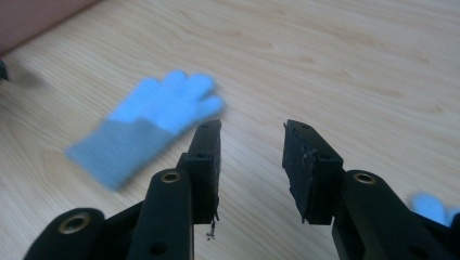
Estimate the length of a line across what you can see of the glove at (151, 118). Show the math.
Physical size: about 12.8 cm
Opposite edges: (84, 168), (209, 76)
Size in pixels = sqrt((209 - 84)^2 + (168 - 76)^2) = 155 px
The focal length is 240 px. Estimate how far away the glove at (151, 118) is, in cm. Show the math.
Distance = focal length * physical size / size in pixels = 240 * 12.8 / 155 = 19.8 cm
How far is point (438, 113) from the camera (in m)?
0.20
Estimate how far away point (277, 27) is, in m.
0.28
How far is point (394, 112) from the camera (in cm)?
20.4
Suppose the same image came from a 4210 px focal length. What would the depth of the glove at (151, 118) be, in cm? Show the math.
Distance = focal length * physical size / size in pixels = 4210 * 12.8 / 155 = 347.7 cm
